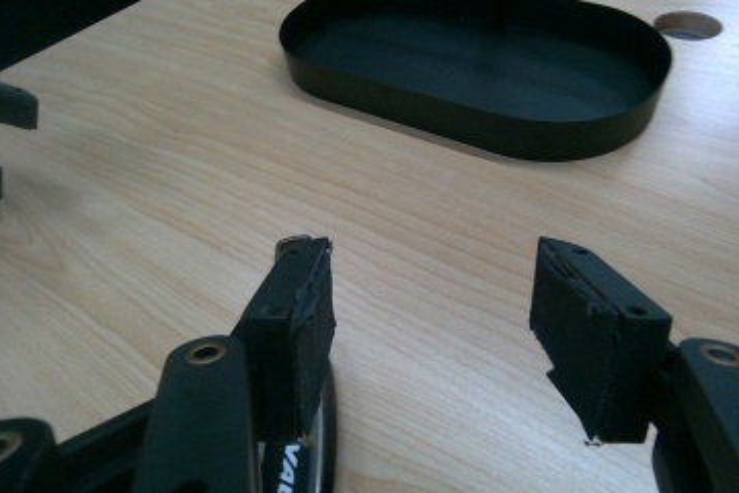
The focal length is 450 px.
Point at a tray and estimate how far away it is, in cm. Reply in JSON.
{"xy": [495, 132], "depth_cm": 27.4}
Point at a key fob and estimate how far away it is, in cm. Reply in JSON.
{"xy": [304, 452], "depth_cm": 16.7}
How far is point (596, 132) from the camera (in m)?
0.259
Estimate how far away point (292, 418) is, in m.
0.075
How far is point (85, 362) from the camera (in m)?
0.221
